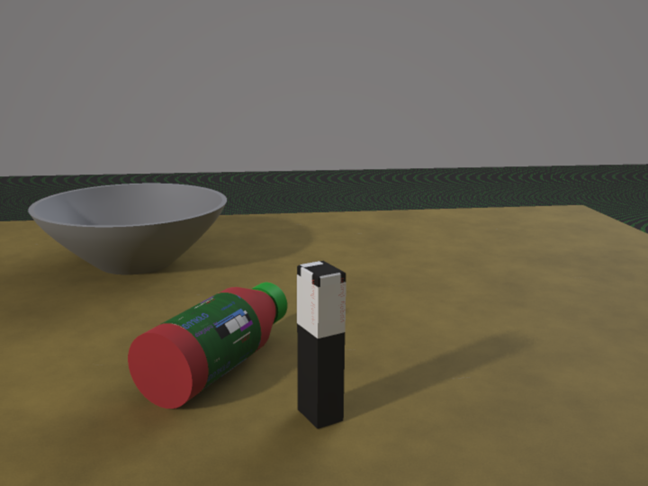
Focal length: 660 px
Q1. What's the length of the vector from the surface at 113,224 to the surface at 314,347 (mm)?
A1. Around 394 millimetres

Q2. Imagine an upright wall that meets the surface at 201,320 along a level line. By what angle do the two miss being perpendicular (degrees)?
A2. Around 21°

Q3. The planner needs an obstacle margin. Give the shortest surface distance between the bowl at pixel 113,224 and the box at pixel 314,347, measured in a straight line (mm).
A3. Around 227 millimetres

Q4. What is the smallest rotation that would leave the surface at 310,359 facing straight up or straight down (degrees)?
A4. Around 90°

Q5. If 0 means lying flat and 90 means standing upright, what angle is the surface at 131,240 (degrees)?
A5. Around 53°

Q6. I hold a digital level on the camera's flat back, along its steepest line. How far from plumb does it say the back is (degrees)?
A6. Around 17°

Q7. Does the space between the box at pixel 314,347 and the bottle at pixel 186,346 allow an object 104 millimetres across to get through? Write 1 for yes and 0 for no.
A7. 0

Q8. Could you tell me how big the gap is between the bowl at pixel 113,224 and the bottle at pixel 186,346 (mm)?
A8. Around 114 millimetres

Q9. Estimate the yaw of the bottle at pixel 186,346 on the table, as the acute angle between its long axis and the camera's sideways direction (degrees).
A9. Around 63°

